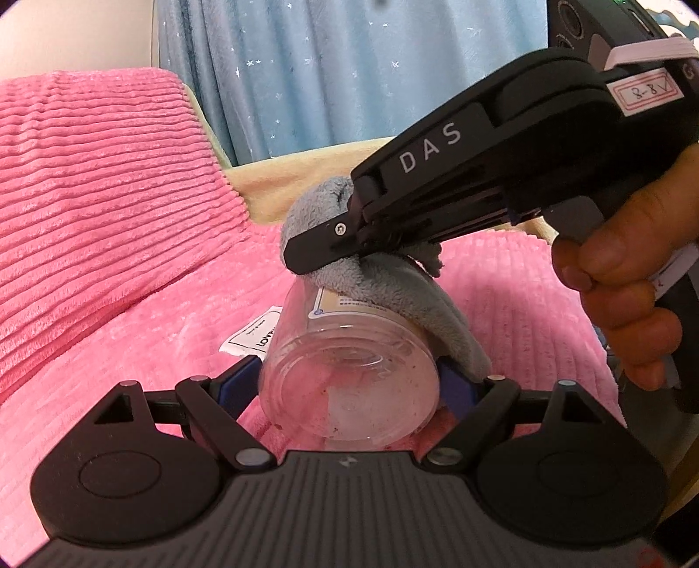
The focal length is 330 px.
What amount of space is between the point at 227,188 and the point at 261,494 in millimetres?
646

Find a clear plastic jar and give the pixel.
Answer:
(349, 380)

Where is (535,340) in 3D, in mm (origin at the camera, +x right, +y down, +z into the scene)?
(143, 43, 217)

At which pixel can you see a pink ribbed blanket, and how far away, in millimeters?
(109, 306), 346 millimeters

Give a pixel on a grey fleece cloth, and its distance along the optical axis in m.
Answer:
[393,289], 0.128 m

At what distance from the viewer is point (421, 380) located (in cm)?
12.0

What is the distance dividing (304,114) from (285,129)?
59 millimetres

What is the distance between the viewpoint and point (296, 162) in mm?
553

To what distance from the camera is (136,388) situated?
0.266ft

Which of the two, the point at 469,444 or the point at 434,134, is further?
the point at 434,134

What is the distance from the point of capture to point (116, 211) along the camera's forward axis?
377 millimetres

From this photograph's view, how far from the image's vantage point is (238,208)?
24.15 inches

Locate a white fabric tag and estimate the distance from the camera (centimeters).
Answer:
(250, 340), 26.6 centimeters

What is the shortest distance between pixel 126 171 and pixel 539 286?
1.916 feet

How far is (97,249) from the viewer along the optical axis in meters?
0.338

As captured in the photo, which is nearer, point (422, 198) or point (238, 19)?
point (422, 198)

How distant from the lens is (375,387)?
0.124 meters

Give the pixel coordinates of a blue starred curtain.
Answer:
(349,74)

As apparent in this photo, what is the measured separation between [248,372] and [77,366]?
0.960 ft

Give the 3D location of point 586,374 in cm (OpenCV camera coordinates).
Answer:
(16.5, 6.2, 17.4)

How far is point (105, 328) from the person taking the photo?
0.330 m

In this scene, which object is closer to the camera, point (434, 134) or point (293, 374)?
point (434, 134)
